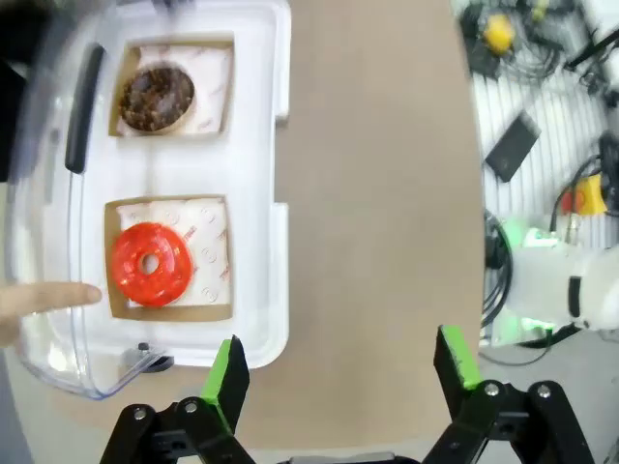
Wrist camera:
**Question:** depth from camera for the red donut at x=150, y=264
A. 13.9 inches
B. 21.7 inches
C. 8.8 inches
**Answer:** A. 13.9 inches

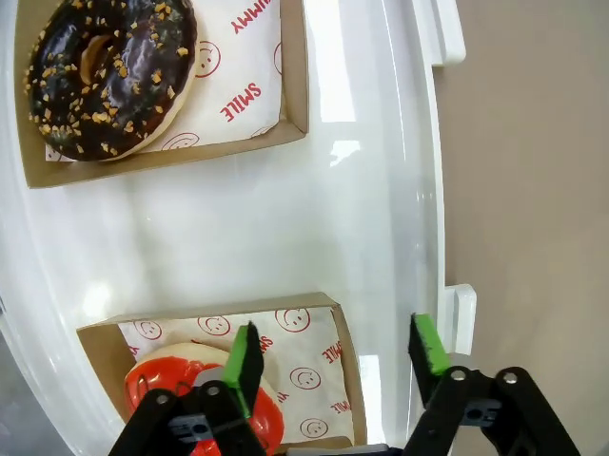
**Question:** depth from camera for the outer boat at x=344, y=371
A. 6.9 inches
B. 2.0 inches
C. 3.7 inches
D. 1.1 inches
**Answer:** A. 6.9 inches

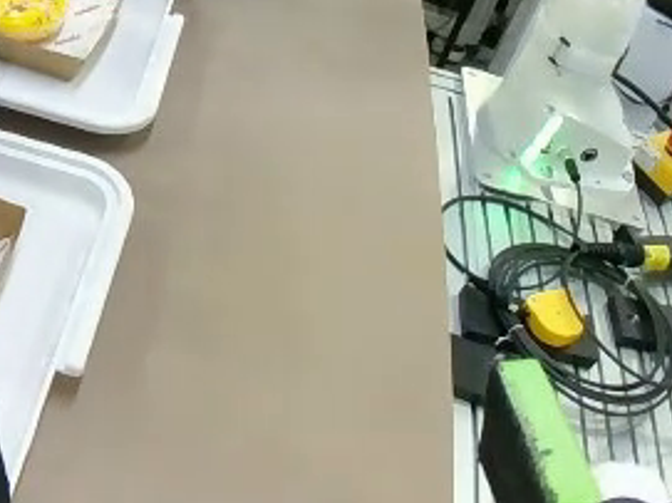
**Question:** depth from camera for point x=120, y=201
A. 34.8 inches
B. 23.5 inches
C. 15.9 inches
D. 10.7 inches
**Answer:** B. 23.5 inches

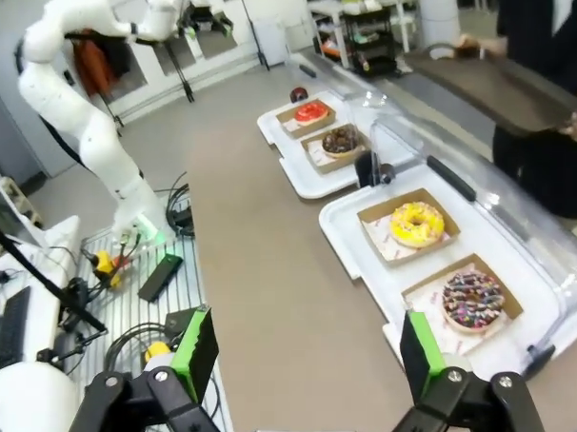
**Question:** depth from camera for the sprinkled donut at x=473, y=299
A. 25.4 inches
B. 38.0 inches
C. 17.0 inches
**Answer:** C. 17.0 inches

